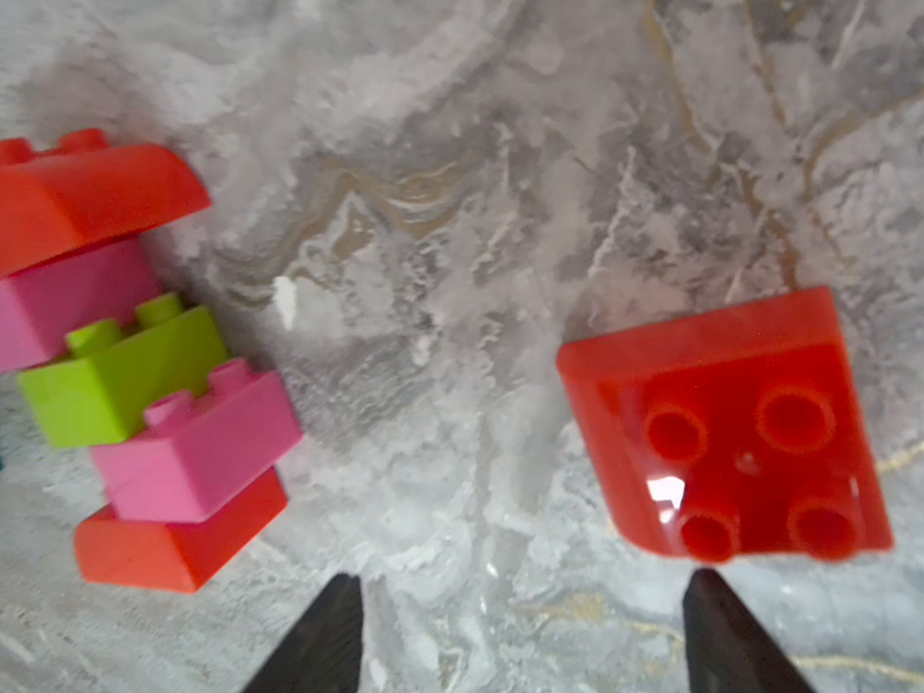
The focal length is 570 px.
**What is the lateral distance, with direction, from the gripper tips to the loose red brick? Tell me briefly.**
1.1 in right, approximately.

